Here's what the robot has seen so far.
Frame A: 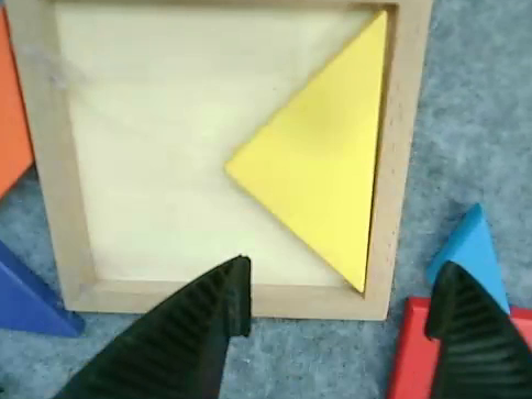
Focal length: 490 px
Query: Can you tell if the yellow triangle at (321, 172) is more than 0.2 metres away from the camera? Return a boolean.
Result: false
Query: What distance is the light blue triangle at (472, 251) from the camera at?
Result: 0.169 metres
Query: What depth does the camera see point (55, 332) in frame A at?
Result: 0.197 metres
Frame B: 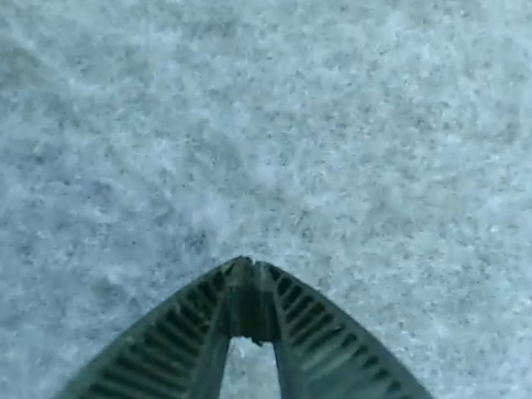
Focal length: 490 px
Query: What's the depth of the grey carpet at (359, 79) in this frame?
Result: 0.159 metres
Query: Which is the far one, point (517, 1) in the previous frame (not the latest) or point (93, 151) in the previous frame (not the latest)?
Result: point (93, 151) in the previous frame (not the latest)
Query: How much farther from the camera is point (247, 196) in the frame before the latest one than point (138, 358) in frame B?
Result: 0.082 metres
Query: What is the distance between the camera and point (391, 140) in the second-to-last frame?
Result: 0.155 metres
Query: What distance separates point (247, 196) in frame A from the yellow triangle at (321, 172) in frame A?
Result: 0.029 metres
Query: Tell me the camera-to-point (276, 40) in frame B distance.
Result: 0.159 metres
